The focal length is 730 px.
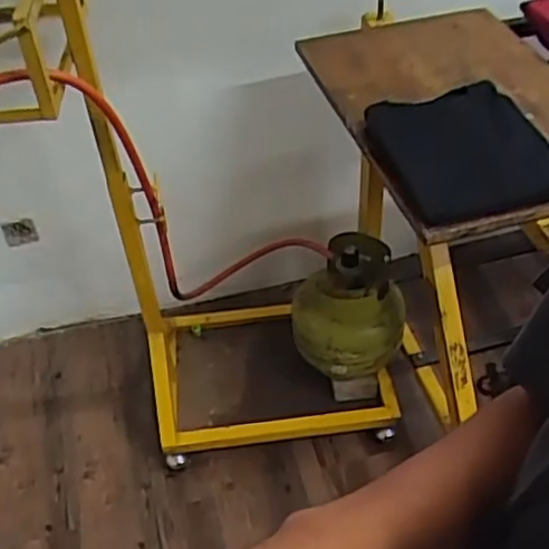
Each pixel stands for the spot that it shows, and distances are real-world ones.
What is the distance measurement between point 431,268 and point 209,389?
628 mm

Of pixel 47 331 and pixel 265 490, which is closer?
pixel 265 490

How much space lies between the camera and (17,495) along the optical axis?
1.707 meters

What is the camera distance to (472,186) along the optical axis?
1.056 m

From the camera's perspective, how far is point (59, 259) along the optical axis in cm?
192.2

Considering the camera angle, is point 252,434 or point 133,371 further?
point 133,371

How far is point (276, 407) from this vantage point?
1727 millimetres

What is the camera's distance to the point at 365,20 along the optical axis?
159.4cm

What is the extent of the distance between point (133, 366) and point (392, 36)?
1107 millimetres

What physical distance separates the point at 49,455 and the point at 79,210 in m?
0.601

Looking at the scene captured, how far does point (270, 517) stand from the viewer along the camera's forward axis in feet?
5.267

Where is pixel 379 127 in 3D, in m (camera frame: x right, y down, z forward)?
(0.166, -0.230, 1.157)

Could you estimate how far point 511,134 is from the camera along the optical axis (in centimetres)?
113.1

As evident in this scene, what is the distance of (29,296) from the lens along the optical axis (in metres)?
1.975

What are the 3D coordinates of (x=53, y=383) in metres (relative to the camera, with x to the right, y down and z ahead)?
(-0.596, 0.294, 1.989)

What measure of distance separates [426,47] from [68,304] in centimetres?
116.2

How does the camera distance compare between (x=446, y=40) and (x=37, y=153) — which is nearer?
(x=446, y=40)

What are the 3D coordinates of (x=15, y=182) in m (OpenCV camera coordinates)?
(-0.580, -0.205, 1.672)

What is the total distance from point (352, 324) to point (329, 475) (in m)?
0.389

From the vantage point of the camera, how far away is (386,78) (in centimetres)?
141.6

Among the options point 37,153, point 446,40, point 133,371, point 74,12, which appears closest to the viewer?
point 74,12

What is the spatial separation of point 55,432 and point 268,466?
0.542m

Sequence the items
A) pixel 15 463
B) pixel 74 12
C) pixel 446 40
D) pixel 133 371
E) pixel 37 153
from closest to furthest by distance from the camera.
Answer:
pixel 74 12 → pixel 446 40 → pixel 37 153 → pixel 15 463 → pixel 133 371
